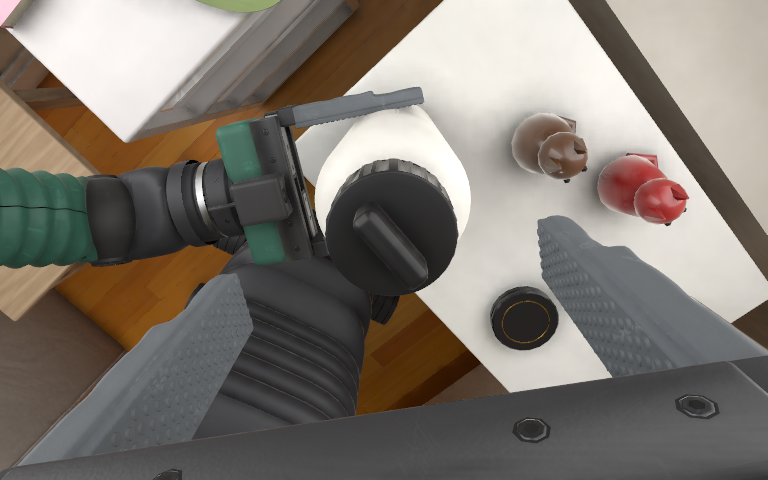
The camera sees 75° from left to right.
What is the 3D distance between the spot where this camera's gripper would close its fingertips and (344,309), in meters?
0.565

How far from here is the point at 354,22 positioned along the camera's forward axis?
1.149 m

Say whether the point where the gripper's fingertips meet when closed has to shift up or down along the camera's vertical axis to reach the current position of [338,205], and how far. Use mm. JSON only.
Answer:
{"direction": "up", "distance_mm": 29}

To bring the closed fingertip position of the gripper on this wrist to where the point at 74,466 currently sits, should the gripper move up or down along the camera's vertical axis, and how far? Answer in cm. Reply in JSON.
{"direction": "down", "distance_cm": 2.1}

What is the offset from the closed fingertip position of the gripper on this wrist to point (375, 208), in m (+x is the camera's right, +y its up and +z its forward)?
(-0.005, 0.027, 0.022)

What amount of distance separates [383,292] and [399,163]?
0.200 ft

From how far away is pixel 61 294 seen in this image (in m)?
1.391

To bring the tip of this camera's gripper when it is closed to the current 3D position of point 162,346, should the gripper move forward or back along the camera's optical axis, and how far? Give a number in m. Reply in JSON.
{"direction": "back", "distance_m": 0.050}

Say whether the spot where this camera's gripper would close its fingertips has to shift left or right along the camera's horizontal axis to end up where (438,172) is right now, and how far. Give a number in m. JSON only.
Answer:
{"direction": "right", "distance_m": 0.026}

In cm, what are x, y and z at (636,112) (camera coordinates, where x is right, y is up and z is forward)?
(25.2, 12.7, 49.7)

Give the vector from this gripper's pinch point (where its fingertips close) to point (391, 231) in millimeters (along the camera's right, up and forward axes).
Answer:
(1, 17, 19)

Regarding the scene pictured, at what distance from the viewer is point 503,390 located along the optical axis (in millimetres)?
1053

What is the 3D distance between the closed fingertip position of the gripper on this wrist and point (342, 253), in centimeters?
4.8

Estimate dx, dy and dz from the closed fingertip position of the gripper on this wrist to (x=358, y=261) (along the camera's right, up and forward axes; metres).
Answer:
(-0.014, 0.004, 0.044)

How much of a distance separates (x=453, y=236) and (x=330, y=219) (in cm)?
5.6

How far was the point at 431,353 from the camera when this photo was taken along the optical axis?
1.427 m

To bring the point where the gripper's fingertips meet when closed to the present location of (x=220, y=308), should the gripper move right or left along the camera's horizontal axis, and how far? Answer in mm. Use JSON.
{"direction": "left", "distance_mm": 56}

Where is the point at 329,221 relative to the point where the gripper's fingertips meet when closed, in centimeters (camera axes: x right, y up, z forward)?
(-2.6, 2.2, 3.8)

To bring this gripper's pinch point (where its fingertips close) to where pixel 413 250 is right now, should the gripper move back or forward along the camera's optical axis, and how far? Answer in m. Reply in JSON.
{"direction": "forward", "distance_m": 0.029}

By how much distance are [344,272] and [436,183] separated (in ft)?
0.193
